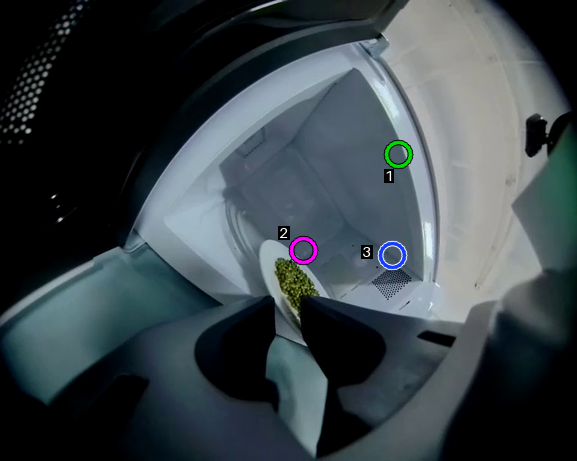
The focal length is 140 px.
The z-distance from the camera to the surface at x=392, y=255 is 22.5 cm.
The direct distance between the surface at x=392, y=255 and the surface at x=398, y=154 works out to 21.0 cm.
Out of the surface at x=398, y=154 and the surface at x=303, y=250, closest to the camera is the surface at x=398, y=154.
